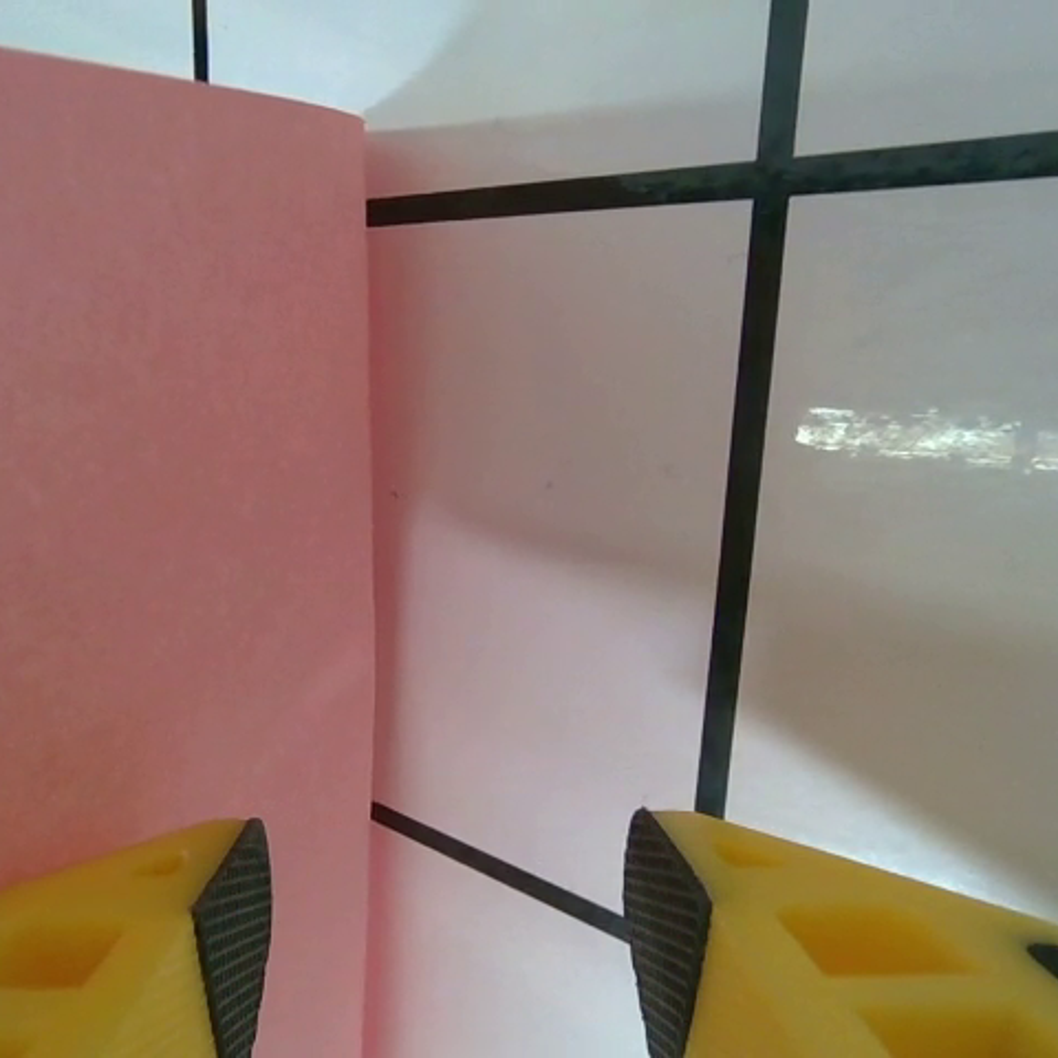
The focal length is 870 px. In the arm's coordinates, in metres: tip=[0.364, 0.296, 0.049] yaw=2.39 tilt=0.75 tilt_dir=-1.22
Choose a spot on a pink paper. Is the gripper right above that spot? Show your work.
Pink paper: pixel (49, 494)
Going straight down, the gripper lands at: (612, 753)
Offset right in the image ≈ -0.026 m
Offset up in the image ≈ 0.040 m
Image right, in the arm's axes = (cos(yaw), sin(yaw)) = (cos(2.39), sin(2.39)) = (-0.731, 0.683)
Image up, in the arm's axes = (-sin(yaw), cos(yaw)) = (-0.683, -0.731)
Move = offset right * image right + offset up * image up = -0.026 * (-0.731, 0.683) + 0.040 * (-0.683, -0.731) = (-0.008, -0.047) m
Goal = tip + move = (0.364, 0.296) + (-0.008, -0.047) = (0.356, 0.249) m
Distance to move = sqrt((-0.008)^2 + (-0.047)^2) = 0.048 m
Lined up (within 0.02 m)? 0.048 >= 0.02, so no
